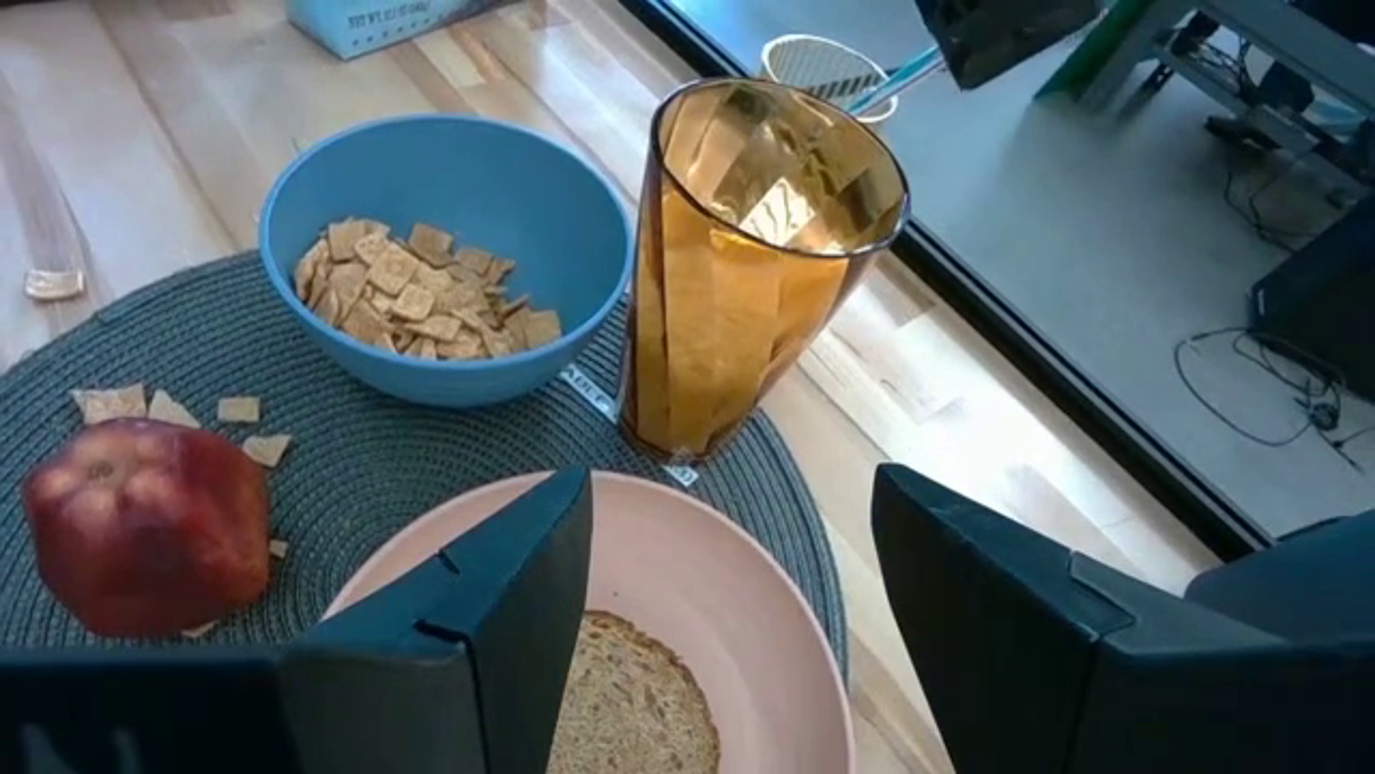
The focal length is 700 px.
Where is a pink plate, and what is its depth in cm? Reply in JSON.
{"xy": [720, 570], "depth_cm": 29.8}
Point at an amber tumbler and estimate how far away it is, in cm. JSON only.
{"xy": [750, 256], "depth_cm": 21.3}
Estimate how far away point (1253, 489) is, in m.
1.699
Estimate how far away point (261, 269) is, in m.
0.343
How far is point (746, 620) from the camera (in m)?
0.290
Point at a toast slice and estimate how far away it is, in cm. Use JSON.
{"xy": [626, 699], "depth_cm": 26.8}
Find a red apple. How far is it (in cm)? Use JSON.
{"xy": [147, 527], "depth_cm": 20.0}
